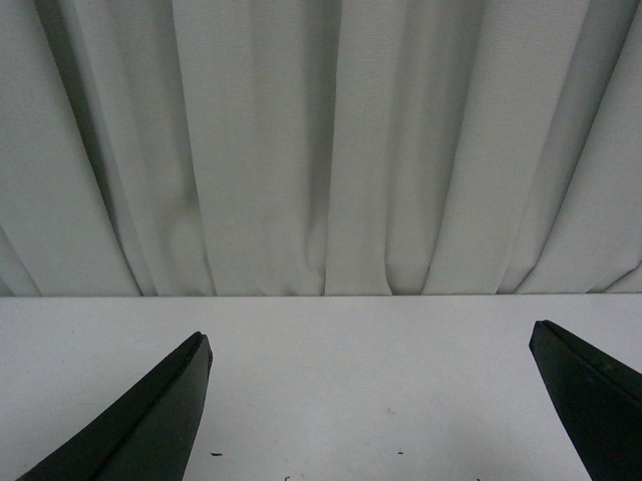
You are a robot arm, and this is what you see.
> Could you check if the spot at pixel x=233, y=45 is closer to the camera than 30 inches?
yep
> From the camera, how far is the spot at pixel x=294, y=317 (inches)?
19 inches
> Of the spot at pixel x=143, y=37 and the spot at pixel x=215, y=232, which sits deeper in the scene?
the spot at pixel x=215, y=232
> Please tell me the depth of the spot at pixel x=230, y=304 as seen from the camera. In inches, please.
20 inches
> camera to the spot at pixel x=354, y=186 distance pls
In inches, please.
15 inches
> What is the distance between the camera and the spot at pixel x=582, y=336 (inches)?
18 inches
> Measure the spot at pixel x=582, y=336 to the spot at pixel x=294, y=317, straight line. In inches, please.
13 inches
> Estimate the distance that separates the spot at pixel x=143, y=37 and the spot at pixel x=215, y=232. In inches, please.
8 inches
